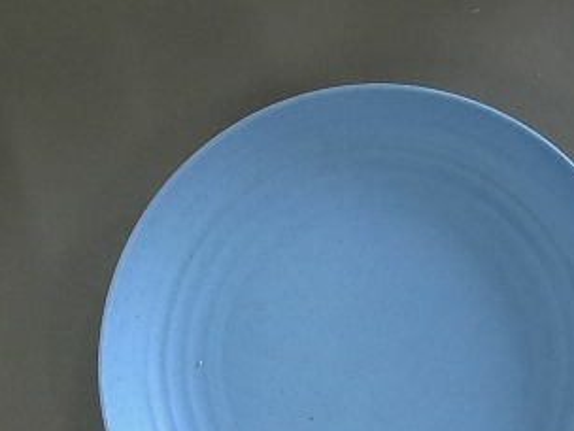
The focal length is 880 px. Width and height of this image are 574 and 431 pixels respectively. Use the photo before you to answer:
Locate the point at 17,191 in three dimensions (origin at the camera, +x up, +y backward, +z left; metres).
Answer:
(0.010, -0.398, 0.117)

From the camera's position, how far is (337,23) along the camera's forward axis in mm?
400

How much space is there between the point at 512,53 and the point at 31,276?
234 millimetres

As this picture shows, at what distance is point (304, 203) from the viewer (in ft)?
1.258

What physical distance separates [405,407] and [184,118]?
160 mm

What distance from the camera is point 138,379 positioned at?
367 millimetres

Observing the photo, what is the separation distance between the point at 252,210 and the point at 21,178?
0.104 m

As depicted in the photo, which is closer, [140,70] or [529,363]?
[529,363]

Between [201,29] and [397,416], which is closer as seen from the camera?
[397,416]

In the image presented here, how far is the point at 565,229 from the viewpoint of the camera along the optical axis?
1.200 feet

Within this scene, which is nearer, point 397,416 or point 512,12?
point 397,416

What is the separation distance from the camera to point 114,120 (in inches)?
15.75

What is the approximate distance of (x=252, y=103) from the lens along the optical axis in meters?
0.398

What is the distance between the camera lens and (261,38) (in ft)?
1.316

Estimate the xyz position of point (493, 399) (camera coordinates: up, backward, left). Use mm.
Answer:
(-79, -367, -88)

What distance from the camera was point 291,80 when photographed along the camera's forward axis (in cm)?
39.8

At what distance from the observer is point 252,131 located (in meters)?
0.369

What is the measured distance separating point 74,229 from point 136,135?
0.050 m

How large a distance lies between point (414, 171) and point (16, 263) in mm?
178

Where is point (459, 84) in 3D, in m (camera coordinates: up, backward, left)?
(0.059, -0.392, -0.077)

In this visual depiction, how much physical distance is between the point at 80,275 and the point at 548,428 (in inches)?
8.36
